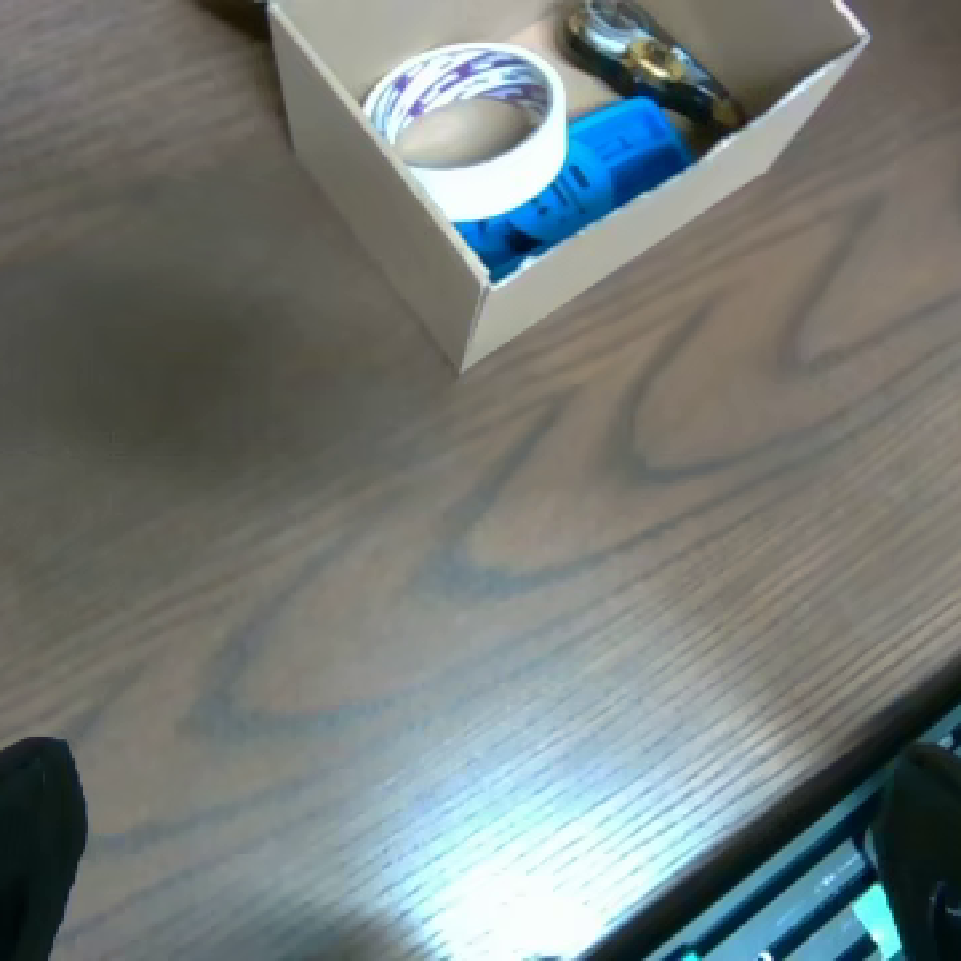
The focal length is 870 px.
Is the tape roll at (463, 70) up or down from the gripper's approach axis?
Up
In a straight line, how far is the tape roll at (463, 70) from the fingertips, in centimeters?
About 38.5 centimeters
